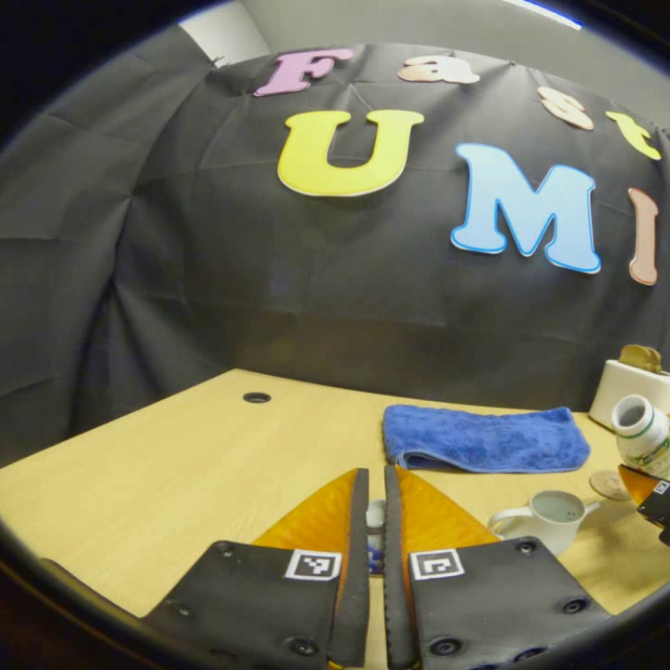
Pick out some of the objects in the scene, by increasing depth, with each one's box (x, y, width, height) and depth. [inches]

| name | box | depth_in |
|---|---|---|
| white mug | [488, 490, 112, 66] | 8.0 |
| blue towel | [383, 405, 207, 68] | 16.9 |
| blue letter M | [451, 143, 150, 131] | 22.7 |
| yellow letter U | [277, 110, 146, 86] | 23.9 |

